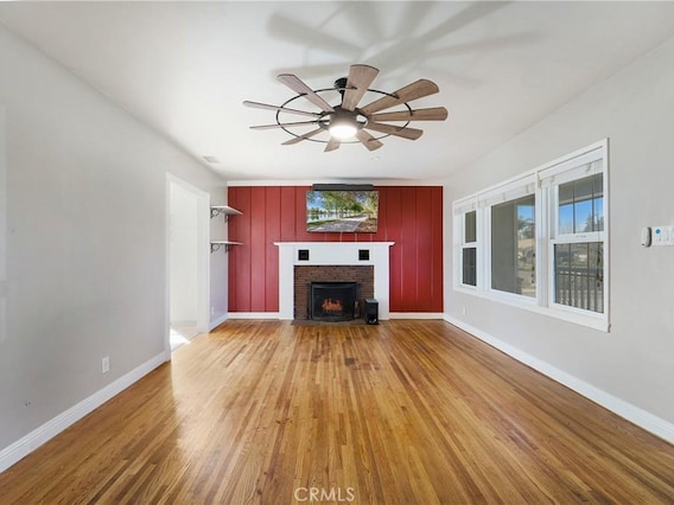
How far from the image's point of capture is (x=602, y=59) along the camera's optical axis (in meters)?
2.31

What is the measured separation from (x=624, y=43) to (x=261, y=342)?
4.54m

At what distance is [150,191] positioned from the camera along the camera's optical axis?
3183mm

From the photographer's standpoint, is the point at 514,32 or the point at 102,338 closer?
the point at 514,32

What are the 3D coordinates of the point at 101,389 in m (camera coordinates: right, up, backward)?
(-1.96, -1.14, -2.45)

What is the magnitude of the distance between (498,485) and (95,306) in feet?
10.0

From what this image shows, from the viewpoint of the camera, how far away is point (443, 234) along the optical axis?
19.4 ft

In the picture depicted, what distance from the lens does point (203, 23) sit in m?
1.78

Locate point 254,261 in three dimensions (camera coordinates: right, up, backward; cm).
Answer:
(-159, -17, -578)

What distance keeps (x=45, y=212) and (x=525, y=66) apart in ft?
11.6

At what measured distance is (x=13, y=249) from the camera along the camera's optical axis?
176 cm

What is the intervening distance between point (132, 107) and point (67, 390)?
95.5 inches

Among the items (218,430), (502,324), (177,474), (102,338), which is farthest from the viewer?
(502,324)

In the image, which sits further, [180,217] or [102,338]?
[180,217]

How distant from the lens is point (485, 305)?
177 inches

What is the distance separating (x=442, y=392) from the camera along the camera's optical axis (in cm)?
278

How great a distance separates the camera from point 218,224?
531cm

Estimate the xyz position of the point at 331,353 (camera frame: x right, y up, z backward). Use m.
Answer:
(-0.08, -1.27, -3.84)

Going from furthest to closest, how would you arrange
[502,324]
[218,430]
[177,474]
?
[502,324]
[218,430]
[177,474]

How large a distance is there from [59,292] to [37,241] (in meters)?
0.39

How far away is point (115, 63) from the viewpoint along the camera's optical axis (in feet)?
6.96

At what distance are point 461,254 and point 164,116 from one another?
477cm

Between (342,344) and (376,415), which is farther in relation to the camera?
(342,344)
